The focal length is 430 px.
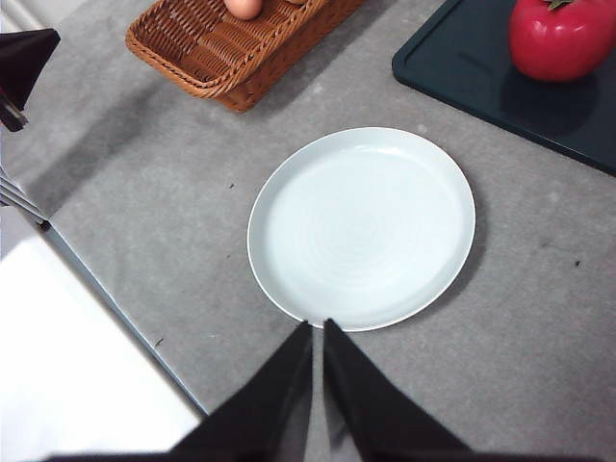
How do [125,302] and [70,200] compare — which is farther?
[70,200]

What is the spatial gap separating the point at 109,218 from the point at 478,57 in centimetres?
39.9

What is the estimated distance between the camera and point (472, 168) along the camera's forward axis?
36.2 centimetres

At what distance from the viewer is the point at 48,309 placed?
1.364 feet

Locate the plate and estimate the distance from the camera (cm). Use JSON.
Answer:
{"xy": [363, 228], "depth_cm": 36.0}

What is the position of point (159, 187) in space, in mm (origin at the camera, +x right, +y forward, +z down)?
(-163, 453, -44)

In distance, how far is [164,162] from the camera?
0.469 meters

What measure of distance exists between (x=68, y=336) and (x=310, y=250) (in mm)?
235

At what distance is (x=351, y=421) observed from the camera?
0.254 ft

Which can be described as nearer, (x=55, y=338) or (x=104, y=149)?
(x=55, y=338)

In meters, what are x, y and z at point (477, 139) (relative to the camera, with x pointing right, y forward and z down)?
(0.139, 0.373, -0.078)

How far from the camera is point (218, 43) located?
0.527 meters

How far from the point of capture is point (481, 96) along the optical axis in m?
0.387

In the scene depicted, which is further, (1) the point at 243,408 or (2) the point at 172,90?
(2) the point at 172,90

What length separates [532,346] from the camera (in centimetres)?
28.8

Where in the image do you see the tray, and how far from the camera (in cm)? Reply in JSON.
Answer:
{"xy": [462, 67], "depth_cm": 40.8}

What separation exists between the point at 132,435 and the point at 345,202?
250 millimetres

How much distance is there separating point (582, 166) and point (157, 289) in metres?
0.369

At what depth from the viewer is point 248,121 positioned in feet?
1.513
